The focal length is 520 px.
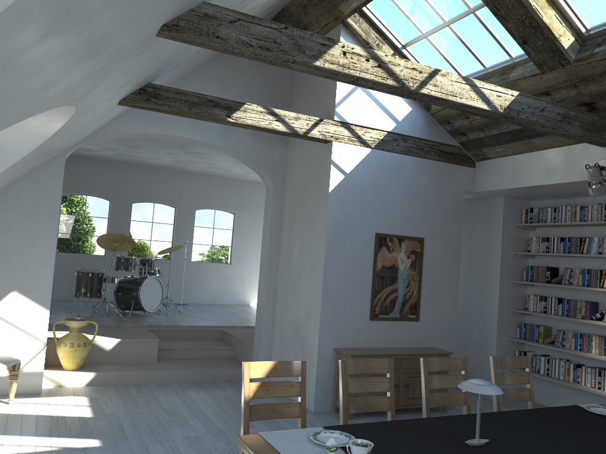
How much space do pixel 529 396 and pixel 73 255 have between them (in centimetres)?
911

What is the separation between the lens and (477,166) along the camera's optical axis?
7.02m

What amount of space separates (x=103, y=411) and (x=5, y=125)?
3392mm

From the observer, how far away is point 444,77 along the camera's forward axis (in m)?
4.28

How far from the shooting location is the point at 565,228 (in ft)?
22.9

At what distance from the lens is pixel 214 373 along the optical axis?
696cm

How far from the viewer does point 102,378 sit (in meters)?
6.34

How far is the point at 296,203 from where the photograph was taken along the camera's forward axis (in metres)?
6.80

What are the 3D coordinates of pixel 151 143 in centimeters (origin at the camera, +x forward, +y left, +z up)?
(884, 256, 141)

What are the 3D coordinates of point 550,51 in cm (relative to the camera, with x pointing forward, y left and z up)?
(487, -230, 163)

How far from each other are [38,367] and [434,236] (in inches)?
193

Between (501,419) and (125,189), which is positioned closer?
(501,419)

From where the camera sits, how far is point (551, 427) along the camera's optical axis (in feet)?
11.2

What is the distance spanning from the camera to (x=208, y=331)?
834cm

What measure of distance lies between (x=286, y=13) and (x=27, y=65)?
4.76 m

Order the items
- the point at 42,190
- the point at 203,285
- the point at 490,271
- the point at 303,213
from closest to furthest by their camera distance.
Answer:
the point at 42,190
the point at 303,213
the point at 490,271
the point at 203,285

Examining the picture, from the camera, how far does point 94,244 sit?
36.1 ft

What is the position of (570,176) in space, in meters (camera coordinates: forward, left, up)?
(5.75, -2.93, 0.55)

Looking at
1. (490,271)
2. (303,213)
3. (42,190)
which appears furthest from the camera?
(490,271)

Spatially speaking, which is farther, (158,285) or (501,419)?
(158,285)

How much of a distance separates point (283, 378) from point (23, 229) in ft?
11.5

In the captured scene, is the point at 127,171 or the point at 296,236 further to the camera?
the point at 127,171

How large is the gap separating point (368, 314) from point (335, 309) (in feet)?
1.54
